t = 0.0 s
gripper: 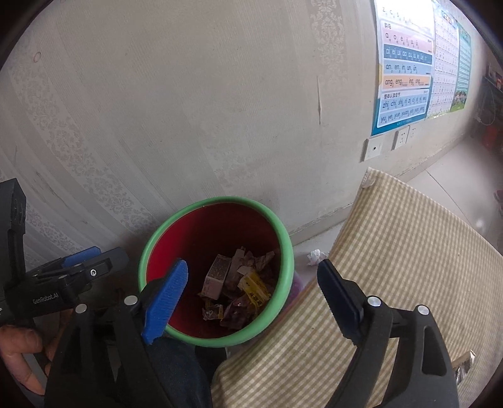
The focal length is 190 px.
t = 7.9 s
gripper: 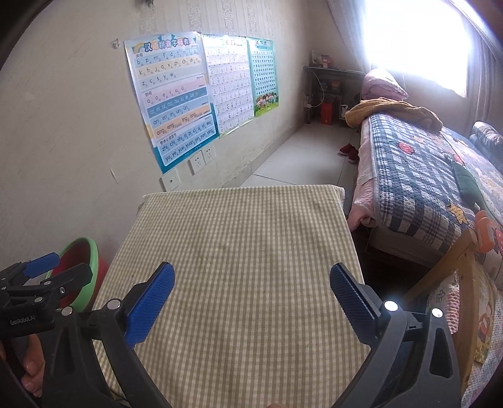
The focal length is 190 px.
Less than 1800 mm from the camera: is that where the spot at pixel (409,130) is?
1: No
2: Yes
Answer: 2
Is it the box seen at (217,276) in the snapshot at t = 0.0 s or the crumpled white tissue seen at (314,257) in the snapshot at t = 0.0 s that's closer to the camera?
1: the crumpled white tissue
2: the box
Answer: 2
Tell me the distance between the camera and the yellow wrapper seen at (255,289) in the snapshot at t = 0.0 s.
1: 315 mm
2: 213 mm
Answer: 1
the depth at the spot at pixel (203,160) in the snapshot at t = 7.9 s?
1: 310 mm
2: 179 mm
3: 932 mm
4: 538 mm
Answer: 3
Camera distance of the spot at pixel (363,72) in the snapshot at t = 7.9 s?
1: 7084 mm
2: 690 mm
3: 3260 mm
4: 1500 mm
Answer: 4
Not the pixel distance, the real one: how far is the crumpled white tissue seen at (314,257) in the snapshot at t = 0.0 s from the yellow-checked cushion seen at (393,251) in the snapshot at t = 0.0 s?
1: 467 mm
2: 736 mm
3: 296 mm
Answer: 1
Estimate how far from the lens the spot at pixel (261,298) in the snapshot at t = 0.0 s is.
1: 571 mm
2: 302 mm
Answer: 2
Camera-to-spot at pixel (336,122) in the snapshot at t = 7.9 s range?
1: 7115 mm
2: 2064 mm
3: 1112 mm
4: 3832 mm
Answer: 2
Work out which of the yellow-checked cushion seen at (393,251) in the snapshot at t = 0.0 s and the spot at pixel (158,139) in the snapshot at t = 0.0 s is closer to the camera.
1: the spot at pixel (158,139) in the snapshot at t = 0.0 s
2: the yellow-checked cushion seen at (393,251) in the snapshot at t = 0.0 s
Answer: 2
